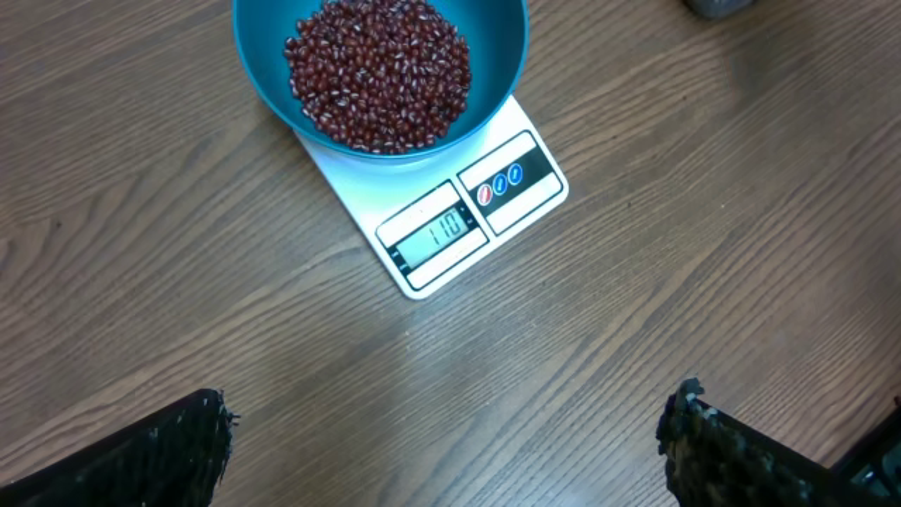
Point the gripper at the blue bowl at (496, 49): going by the camera picture, up or down?
=> Up
Relative to my gripper, is the blue bowl on the left or the right?
=> Right
whats the distance gripper tips -> the white scale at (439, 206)
Use centimetres. A rough figure will do.
=> 25cm
